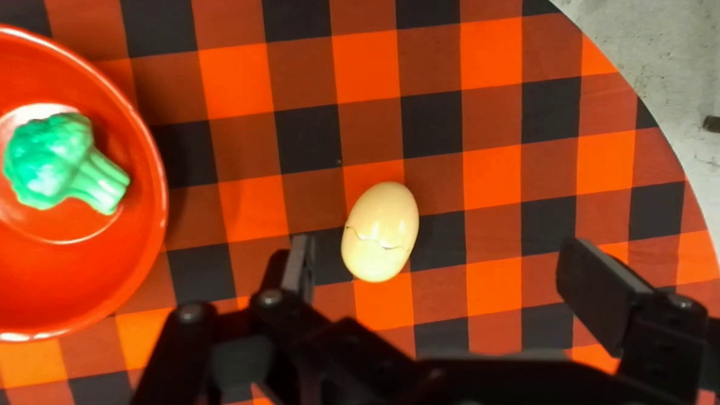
Query: Could you estimate how far the surface at [689, 368] is from the camera? No need to be exact.
Result: 9 centimetres.
Query: Which object, the surface at [713, 16] or the surface at [56, 267], has more distance to the camera?
Result: The surface at [713, 16].
Query: How much is the distance from the surface at [361, 179] to the surface at [713, 16]? No need to be exact.
Result: 117 centimetres.
